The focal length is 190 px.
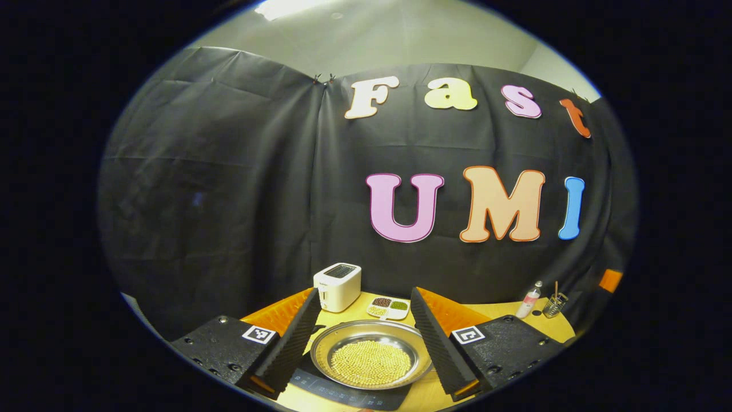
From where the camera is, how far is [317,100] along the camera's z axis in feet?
2.602

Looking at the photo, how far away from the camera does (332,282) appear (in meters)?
0.547

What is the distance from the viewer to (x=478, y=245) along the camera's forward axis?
57.0 centimetres

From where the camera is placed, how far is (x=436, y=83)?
580mm

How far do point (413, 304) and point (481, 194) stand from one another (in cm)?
55.9

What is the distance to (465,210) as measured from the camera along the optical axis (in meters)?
0.587

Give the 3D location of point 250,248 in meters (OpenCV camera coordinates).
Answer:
(-0.441, 0.163, 0.573)

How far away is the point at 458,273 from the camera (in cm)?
60.0

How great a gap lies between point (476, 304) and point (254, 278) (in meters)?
0.919

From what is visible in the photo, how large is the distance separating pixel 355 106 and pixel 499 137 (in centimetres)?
63.7

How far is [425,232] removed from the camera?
64.2 cm

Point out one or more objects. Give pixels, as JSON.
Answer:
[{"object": "flat black induction cooktop", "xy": [348, 392]}]

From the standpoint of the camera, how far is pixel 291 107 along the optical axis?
684mm

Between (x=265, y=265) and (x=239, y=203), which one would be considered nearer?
(x=239, y=203)

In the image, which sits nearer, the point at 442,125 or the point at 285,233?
the point at 442,125

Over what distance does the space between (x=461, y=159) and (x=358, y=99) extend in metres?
0.554

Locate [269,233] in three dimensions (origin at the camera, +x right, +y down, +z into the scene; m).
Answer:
(-0.400, 0.104, 0.659)
